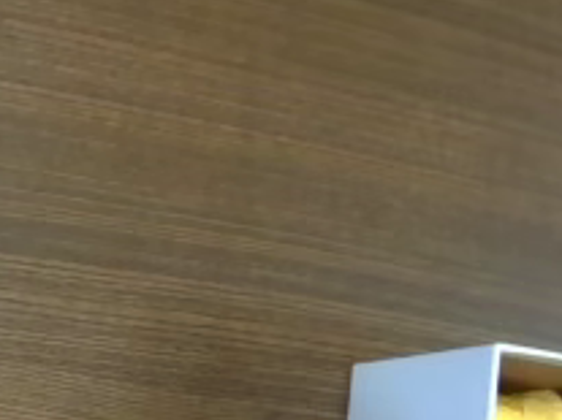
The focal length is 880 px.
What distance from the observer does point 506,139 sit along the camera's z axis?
41.8 cm

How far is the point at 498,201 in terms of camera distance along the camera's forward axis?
0.408m

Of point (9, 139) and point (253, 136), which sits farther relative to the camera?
point (253, 136)

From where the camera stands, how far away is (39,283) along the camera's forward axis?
31.9 centimetres

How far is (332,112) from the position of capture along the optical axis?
387mm

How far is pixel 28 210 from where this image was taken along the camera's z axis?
0.324 meters

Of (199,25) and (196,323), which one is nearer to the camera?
(196,323)

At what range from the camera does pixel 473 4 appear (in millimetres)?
431

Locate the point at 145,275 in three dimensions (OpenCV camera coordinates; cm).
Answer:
(-5.3, 2.5, 33.5)

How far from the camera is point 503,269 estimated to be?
400mm

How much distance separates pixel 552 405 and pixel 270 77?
16.8cm

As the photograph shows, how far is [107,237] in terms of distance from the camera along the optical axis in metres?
0.333

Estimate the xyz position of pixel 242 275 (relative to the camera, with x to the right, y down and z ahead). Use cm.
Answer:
(-1.6, 2.6, 35.1)

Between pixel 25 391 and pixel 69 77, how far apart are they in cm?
12.4

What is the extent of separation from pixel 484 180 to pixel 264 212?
0.107 m

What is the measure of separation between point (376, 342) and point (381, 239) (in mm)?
44

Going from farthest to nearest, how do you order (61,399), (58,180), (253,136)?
(253,136) > (58,180) > (61,399)

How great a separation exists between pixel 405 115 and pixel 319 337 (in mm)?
109

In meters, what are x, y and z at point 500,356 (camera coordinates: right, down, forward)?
(0.067, 0.046, 0.288)

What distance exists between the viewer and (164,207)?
1.134 feet

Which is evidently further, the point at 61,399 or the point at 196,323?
the point at 196,323

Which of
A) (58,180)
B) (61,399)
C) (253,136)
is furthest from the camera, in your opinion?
(253,136)
